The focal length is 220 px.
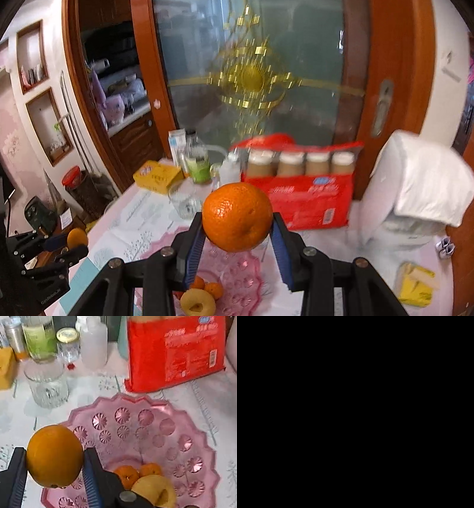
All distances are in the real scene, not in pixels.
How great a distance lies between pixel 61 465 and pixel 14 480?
0.092 feet

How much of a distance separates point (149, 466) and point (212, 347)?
31.8cm

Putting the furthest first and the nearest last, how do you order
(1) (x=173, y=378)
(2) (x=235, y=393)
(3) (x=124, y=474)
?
(2) (x=235, y=393)
(1) (x=173, y=378)
(3) (x=124, y=474)

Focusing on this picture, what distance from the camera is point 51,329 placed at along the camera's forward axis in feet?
1.500

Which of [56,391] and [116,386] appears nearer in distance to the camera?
[56,391]

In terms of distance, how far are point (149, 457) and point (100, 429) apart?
0.345 feet

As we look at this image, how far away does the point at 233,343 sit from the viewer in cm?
54.6

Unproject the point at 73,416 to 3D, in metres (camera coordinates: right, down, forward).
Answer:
(-0.073, 0.008, 0.359)

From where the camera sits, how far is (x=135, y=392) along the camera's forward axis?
0.483 meters

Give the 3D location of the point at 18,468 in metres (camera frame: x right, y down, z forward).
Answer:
(-0.044, 0.027, 0.092)

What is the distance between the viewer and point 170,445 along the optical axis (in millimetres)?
390

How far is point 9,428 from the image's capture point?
0.401m

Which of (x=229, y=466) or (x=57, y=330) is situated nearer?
(x=229, y=466)

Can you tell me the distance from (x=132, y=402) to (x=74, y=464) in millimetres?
293

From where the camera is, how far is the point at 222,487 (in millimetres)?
379

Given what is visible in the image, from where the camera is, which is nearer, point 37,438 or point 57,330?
point 37,438

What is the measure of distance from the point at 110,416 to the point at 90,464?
0.290 m

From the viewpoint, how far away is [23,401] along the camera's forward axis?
445 mm

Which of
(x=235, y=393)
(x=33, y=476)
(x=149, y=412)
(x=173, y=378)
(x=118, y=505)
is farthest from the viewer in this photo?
(x=235, y=393)

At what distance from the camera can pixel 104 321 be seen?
0.567 m

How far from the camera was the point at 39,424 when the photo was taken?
1.367ft

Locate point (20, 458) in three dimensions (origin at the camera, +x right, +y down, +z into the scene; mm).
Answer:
(-47, 24, 99)

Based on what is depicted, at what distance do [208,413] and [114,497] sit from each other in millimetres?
448
